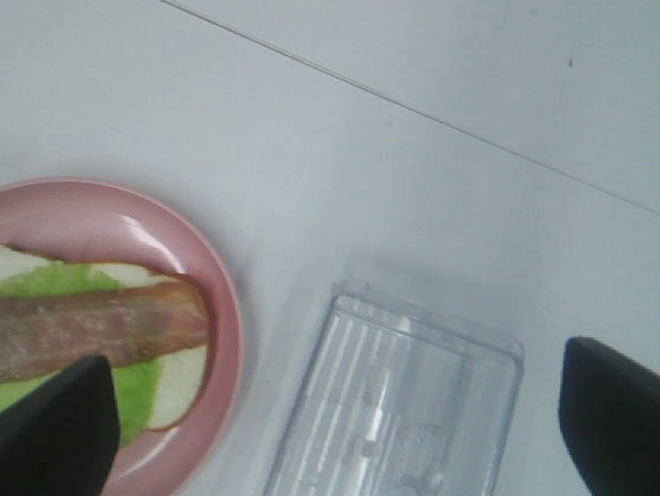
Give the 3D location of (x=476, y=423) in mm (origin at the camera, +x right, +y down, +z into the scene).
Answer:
(102, 123, 415)

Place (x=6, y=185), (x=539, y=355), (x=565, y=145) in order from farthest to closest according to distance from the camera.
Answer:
(x=565, y=145), (x=539, y=355), (x=6, y=185)

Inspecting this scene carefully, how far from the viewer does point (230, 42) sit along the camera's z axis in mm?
413

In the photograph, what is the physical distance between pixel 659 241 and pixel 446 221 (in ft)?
0.594

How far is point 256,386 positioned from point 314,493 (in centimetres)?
7.7

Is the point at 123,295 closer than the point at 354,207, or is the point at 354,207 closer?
the point at 123,295

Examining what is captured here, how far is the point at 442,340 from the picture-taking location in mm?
418

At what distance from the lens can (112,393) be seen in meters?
0.120

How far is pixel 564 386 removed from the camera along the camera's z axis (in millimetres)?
121

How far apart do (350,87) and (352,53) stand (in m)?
0.027

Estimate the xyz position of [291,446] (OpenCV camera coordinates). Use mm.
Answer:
(-25, 128, 385)

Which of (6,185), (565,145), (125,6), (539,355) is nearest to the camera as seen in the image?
(6,185)

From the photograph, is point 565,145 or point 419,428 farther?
point 565,145

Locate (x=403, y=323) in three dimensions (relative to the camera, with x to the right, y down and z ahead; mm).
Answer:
(52, 53, 413)

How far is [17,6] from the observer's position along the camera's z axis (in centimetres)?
38.3

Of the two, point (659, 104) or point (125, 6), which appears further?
point (659, 104)

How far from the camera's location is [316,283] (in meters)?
0.403

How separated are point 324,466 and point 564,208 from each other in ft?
0.860

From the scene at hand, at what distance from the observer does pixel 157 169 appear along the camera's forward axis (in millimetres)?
390

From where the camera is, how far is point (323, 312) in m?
0.402

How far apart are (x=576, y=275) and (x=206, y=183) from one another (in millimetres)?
284

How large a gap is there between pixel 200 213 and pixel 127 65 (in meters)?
0.111

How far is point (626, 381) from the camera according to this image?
0.099m
